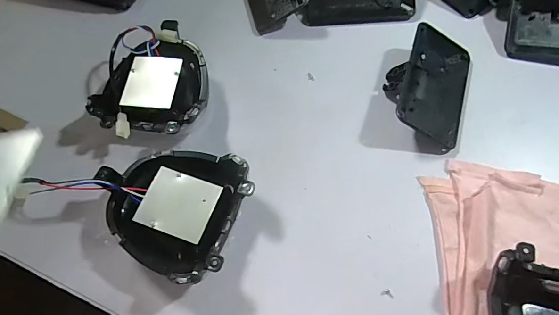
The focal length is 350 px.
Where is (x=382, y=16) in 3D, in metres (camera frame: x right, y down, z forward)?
(0.154, -0.211, 0.531)

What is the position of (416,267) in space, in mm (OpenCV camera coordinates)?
(141, 113, 364)

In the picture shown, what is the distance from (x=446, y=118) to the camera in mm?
432

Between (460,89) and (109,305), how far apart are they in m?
0.477

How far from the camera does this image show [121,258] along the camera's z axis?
1.249 feet

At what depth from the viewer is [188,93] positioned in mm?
437

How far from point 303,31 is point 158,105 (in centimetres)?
23.9

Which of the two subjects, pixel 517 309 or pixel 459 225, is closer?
pixel 517 309

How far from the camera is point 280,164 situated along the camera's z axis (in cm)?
42.7

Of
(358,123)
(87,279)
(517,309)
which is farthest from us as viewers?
(358,123)

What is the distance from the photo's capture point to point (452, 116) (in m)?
0.432

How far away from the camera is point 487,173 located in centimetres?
40.3

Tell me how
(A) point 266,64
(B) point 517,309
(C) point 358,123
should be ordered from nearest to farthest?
(B) point 517,309 → (C) point 358,123 → (A) point 266,64

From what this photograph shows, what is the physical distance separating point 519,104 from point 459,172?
0.656 ft

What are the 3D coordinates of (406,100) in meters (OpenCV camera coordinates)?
(0.155, -0.070, 0.433)

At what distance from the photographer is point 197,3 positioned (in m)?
0.554

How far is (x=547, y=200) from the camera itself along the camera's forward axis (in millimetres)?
385

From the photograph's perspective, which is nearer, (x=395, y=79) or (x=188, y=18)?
(x=395, y=79)

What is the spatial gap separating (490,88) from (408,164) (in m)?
0.215

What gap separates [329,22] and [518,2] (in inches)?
9.96

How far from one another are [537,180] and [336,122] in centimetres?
22.9

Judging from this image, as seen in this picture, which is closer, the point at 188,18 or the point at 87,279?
the point at 87,279

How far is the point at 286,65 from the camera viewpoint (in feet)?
1.610
